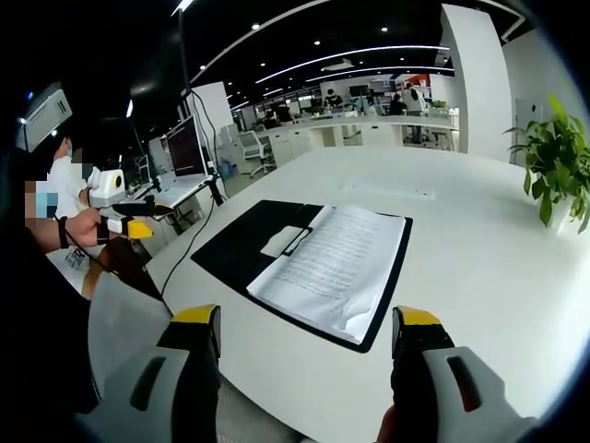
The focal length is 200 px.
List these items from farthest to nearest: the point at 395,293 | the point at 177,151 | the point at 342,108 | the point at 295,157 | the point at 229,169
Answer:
the point at 342,108, the point at 229,169, the point at 295,157, the point at 177,151, the point at 395,293

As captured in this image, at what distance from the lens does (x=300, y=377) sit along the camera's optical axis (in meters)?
0.189

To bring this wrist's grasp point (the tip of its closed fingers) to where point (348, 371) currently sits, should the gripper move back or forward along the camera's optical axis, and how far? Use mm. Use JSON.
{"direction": "forward", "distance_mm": 59}

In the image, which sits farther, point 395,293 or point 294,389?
point 395,293

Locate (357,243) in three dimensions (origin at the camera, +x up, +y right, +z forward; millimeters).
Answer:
(-34, 106, 366)

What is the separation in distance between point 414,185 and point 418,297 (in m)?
0.410

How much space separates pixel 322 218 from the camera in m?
0.466

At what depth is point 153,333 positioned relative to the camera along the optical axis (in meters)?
0.257

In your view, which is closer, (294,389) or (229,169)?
(294,389)

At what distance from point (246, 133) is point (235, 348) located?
3476 millimetres

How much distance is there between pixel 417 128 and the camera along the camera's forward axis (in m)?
3.363

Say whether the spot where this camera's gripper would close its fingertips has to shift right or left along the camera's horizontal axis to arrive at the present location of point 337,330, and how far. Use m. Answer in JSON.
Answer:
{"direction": "right", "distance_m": 0.042}

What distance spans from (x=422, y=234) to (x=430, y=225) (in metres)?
0.043

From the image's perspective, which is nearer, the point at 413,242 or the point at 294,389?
the point at 294,389

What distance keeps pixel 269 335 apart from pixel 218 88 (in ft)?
17.593

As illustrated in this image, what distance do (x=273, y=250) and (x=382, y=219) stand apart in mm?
252

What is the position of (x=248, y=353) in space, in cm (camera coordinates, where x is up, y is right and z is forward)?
(-18.4, -7.8, 23.0)

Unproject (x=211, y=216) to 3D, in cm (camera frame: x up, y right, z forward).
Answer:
(3.5, -33.8, 66.6)

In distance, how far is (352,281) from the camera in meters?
0.291

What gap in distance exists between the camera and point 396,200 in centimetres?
47.7

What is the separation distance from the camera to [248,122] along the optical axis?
4881 mm

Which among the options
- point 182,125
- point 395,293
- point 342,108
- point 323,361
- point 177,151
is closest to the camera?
point 323,361

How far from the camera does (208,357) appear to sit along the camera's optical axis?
0.064 meters

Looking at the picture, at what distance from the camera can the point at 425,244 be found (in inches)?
12.83

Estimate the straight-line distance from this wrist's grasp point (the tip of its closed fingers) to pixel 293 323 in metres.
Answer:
0.160

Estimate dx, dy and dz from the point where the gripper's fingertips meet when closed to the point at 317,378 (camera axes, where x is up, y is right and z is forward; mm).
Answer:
(-126, 14, 59)

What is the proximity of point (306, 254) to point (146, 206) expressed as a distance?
1.135ft
